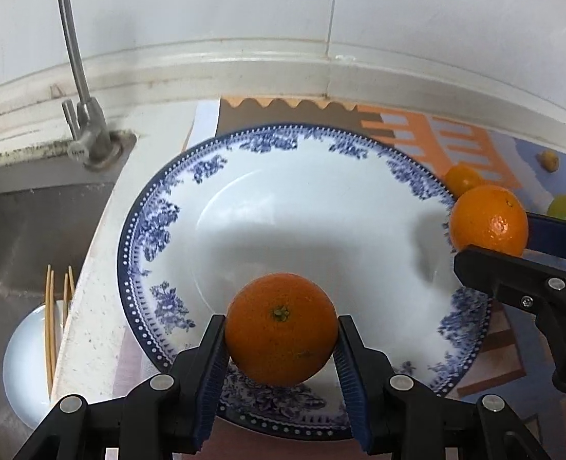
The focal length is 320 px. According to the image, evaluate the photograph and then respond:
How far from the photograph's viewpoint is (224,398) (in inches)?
4.40

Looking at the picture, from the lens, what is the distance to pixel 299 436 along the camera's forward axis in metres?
0.102

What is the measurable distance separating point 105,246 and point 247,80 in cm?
21.7

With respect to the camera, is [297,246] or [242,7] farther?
[242,7]

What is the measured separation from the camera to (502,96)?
30.9 cm

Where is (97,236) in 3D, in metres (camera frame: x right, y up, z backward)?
(-0.120, -0.003, -0.179)

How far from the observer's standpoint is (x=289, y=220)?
0.190 meters

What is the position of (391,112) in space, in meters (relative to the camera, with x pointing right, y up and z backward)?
(0.112, 0.122, -0.298)

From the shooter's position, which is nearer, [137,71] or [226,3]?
[226,3]

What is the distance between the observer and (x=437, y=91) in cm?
30.8

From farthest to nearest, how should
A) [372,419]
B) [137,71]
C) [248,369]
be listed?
[137,71], [248,369], [372,419]

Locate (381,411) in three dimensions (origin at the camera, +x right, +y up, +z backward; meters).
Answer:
(0.025, -0.046, -0.068)

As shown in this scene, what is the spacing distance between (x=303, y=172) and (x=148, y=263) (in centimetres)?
12.1

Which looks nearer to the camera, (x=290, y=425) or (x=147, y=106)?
(x=290, y=425)

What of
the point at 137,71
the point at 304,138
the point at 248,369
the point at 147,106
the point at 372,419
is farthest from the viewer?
the point at 147,106

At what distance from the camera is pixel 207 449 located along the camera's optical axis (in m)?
0.106

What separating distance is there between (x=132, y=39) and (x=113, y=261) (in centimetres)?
24.1

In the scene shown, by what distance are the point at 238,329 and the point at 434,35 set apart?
350 millimetres

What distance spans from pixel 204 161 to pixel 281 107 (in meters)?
0.110

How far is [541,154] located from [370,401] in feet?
1.294

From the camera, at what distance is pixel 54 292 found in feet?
0.962

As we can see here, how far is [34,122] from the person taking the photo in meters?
0.281

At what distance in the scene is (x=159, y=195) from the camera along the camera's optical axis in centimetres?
18.5
